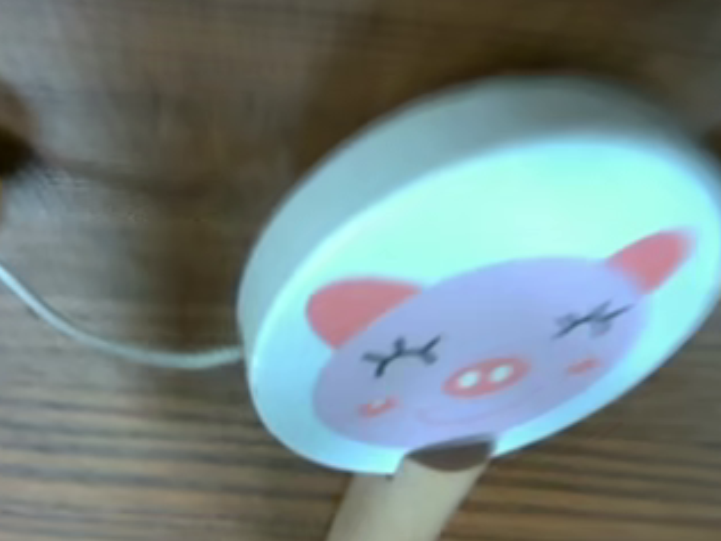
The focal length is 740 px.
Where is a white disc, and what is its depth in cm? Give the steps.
Pixel: (493, 259)
Opposite edges: (250, 384), (707, 155)
Size in pixels = √((707 − 250)² + (384 − 155)²) = 511 px
True size ≈ 4.5 cm
Distance = focal length × true size ÷ size in pixels = 740 × 4.5 ÷ 511 = 6.5 cm
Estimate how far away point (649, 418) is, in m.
0.108
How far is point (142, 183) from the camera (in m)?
0.076
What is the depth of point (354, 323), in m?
0.064
